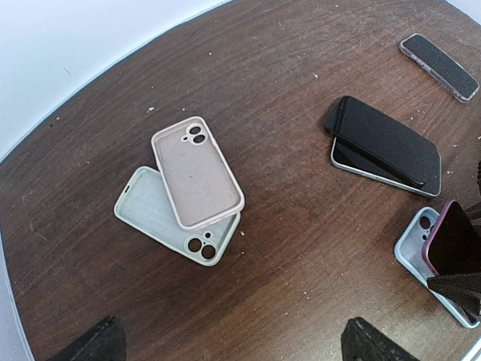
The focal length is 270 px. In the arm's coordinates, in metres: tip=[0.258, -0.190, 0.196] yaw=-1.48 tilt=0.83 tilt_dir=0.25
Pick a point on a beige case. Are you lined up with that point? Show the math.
Beige case: at (205, 194)
Going straight down, the gripper lands at: (263, 315)
Error right in the image ≈ -0.060 m
Error up in the image ≈ 0.130 m
Image right, in the arm's axes = (cos(yaw), sin(yaw)) = (cos(-1.48), sin(-1.48)) = (0.091, -0.996)
Image up, in the arm's axes = (-sin(yaw), cos(yaw)) = (0.996, 0.091)
Move = error right * image right + error up * image up = -0.060 * (0.091, -0.996) + 0.130 * (0.996, 0.091) = (0.124, 0.072) m
New position = tip + move = (0.258, -0.190) + (0.124, 0.072) = (0.382, -0.118) m
Length of the move = sqrt(0.124^2 + 0.072^2) = 0.143 m
Lined up (within 0.02 m)? 0.143 >= 0.02, so no
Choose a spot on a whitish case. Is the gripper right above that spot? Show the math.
Whitish case: at (143, 206)
Going straight down, the gripper lands at: (263, 315)
Error right in the image ≈ -0.144 m
Error up in the image ≈ 0.125 m
Image right, in the arm's axes = (cos(yaw), sin(yaw)) = (cos(-1.48), sin(-1.48)) = (0.091, -0.996)
Image up, in the arm's axes = (-sin(yaw), cos(yaw)) = (0.996, 0.091)
Move = error right * image right + error up * image up = -0.144 * (0.091, -0.996) + 0.125 * (0.996, 0.091) = (0.111, 0.155) m
New position = tip + move = (0.258, -0.190) + (0.111, 0.155) = (0.369, -0.035) m
Length of the move = sqrt(0.111^2 + 0.155^2) = 0.191 m
Lined up (within 0.02 m)? 0.191 >= 0.02, so no
